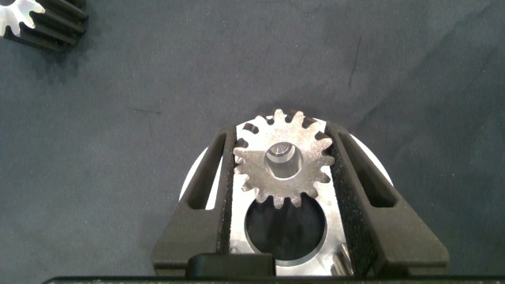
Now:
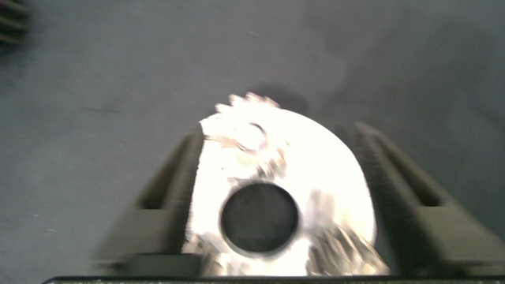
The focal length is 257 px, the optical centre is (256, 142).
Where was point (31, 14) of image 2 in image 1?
[89, 18]
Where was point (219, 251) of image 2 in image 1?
hidden
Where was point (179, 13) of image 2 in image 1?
[225, 22]
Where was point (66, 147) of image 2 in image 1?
[108, 143]
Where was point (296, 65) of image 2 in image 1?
[335, 78]
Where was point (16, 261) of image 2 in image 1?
[53, 248]
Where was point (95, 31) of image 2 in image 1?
[144, 36]
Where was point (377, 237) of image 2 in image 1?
hidden
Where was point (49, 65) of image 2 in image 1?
[100, 66]
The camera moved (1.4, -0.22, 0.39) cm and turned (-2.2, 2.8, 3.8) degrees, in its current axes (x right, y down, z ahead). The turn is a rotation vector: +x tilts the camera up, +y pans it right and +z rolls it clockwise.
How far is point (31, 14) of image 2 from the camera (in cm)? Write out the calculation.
Same point in image 1: (89, 18)
Lens distortion: small
With the camera's turn undone = (89, 18) rotated by (2.2, -2.8, -3.8) degrees = (58, 13)
Disparity in x = 58 - 31 = 27 px
Pixels from centre = 58 - 256 = -198 px
Depth = (focal length * move right - pixels from centre * move ahead) / disparity = (257 * 1.4 - (-198) * 0.39) / 27 = (359.8 - (-77.22)) / 27 = 437.02 / 27 = 16.2 cm
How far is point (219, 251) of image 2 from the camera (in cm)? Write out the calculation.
Same point in image 1: hidden, so can't triangulate
Depth by eye: about 15.3 cm
